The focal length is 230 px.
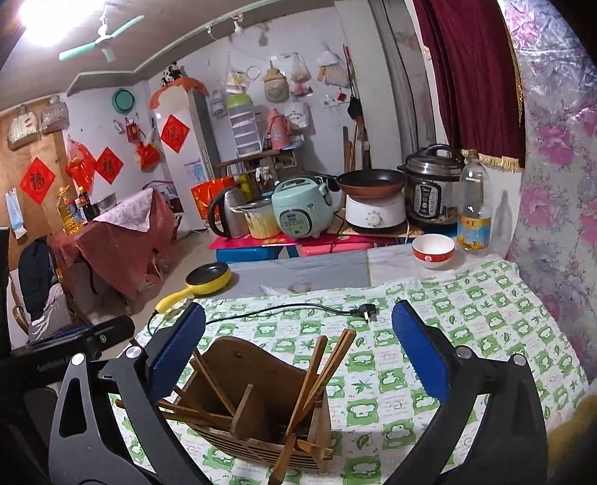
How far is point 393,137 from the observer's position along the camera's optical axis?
1.823m

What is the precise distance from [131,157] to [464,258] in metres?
3.159

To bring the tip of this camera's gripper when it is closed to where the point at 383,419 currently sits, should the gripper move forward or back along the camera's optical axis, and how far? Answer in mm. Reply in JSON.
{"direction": "forward", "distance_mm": 90}

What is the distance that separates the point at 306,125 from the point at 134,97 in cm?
234.1

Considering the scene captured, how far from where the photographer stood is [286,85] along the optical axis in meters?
1.883

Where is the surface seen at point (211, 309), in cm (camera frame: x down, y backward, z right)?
(18.5, -54.7, -22.7)

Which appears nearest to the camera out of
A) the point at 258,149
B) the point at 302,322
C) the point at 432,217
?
the point at 302,322

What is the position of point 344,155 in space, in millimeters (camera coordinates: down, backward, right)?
(-841, -2175, 452)

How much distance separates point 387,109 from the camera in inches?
67.43

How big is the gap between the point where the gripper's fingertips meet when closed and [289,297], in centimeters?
43.2

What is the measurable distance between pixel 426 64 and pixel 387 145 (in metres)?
1.134

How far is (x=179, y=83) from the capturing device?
1702 millimetres

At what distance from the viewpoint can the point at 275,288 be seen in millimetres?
608

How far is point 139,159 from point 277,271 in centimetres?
267.0

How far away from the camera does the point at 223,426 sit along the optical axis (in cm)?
16.3

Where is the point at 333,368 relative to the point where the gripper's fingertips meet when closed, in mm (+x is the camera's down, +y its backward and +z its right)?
(60, -21, 25)

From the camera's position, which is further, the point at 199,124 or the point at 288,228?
the point at 199,124

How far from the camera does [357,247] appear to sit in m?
0.761

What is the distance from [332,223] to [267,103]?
1.795 metres

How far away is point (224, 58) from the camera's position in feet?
5.959

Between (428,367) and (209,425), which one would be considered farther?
(209,425)

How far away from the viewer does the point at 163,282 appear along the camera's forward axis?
1.695 meters

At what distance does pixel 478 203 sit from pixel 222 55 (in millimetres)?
2657

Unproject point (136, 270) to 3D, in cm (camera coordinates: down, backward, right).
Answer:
(23.8, -139.7, -121.8)

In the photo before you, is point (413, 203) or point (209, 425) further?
point (413, 203)

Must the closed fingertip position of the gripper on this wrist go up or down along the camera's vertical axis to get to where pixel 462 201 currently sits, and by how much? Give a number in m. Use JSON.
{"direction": "up", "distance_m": 0.138}

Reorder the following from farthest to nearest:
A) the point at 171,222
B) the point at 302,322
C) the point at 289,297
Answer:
the point at 171,222 > the point at 289,297 > the point at 302,322
